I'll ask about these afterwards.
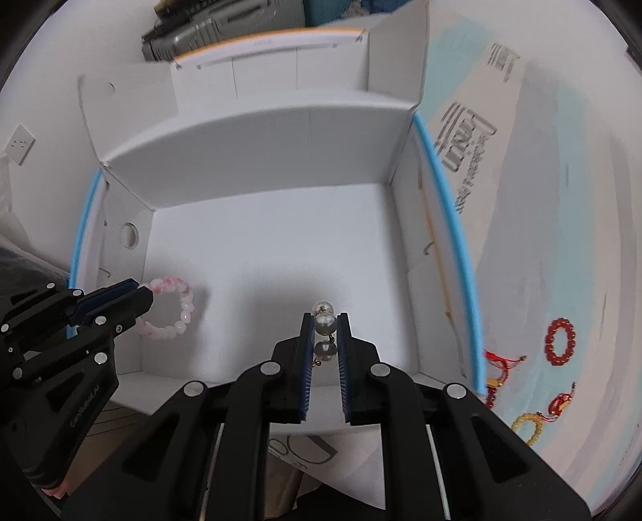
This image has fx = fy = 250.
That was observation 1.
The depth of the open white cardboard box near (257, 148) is 21.5 cm.
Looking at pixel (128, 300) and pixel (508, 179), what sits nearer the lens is pixel (128, 300).
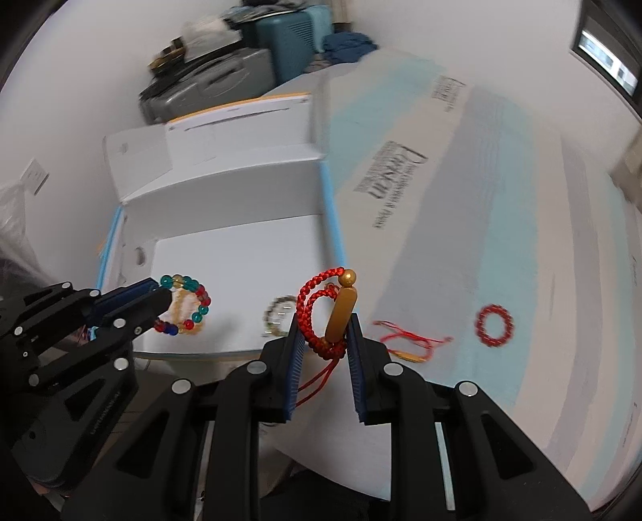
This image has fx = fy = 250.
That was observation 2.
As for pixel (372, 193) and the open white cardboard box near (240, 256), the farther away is pixel (372, 193).
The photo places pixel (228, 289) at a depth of 34.9 cm.
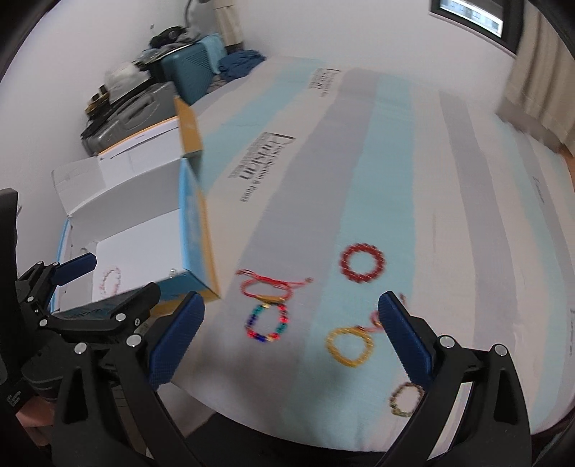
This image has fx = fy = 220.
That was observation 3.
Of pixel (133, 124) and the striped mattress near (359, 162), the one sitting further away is pixel (133, 124).
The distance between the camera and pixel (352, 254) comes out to 36.5 cm.
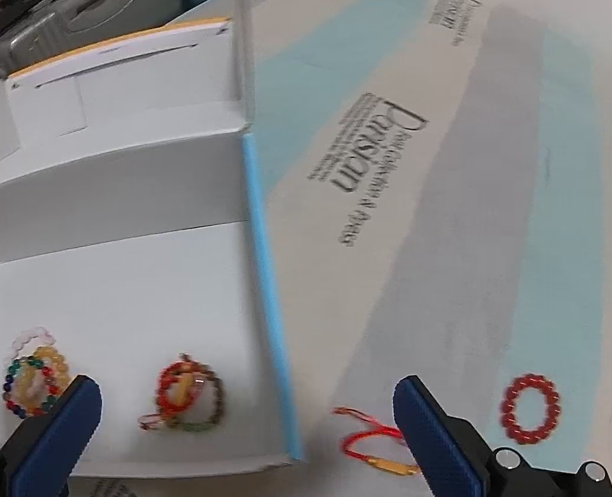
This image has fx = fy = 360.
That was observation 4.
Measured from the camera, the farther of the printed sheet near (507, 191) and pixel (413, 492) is the printed sheet near (507, 191).
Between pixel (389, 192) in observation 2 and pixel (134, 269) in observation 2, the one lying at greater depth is pixel (389, 192) in observation 2.
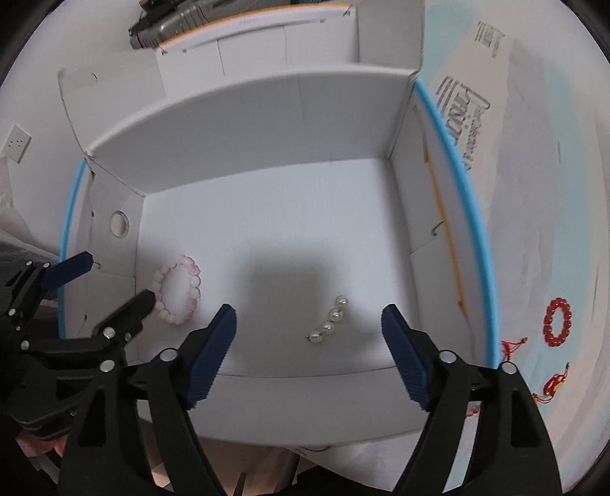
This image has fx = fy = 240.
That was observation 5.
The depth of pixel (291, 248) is 22.7 cm.
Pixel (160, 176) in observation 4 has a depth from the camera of 28.2 cm.
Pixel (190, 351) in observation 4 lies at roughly 29.1 cm from the camera.
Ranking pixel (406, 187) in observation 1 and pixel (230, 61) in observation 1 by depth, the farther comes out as pixel (230, 61) in observation 1.
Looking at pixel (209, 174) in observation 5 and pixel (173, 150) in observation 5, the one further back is pixel (209, 174) in observation 5.
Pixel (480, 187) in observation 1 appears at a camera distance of 29.4 cm.
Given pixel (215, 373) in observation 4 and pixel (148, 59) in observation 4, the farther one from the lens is pixel (148, 59) in observation 4.
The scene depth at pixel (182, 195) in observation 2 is 31.6 cm.
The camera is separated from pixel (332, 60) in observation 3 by 85.9 cm.
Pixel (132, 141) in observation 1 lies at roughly 17.6 cm from the camera.
